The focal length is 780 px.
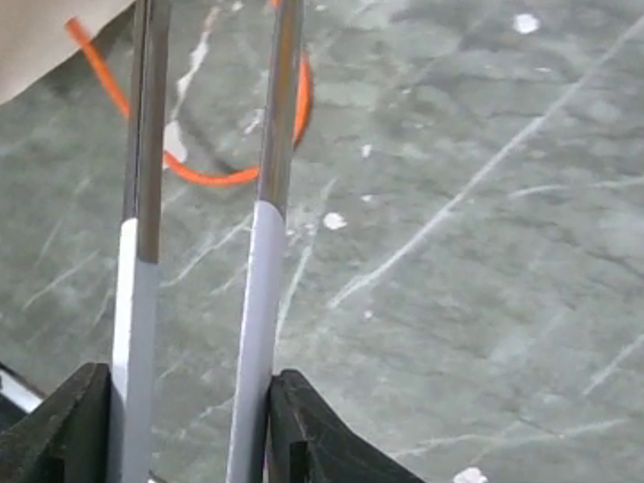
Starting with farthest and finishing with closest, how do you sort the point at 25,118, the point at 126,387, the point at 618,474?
1. the point at 25,118
2. the point at 618,474
3. the point at 126,387

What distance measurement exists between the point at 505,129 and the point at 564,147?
0.067ft

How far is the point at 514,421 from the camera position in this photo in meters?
0.277

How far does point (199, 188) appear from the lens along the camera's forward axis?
322mm

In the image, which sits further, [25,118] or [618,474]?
[25,118]

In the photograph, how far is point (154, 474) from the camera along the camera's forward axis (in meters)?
0.328

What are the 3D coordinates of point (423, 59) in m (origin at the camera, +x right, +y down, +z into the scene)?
(0.035, -0.065, 0.290)

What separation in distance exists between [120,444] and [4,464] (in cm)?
3.4

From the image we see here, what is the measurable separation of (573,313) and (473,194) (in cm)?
5.3

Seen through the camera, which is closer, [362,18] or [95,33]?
[362,18]

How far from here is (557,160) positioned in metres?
0.274

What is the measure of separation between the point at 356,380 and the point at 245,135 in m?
0.107

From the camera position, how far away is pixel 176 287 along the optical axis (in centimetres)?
32.5

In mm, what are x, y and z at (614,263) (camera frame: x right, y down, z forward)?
(94, 8, 267)

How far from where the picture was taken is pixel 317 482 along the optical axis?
0.286ft

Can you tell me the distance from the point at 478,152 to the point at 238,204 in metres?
0.095

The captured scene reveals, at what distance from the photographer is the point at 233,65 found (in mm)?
317

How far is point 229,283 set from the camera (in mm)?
316

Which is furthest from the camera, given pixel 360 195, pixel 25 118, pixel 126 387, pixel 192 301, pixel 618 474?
pixel 25 118

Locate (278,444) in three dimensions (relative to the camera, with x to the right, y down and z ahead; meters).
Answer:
(-0.007, 0.030, 0.112)

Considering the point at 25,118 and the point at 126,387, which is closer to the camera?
the point at 126,387

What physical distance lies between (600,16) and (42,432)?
0.766 ft

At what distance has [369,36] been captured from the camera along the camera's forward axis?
11.71 inches
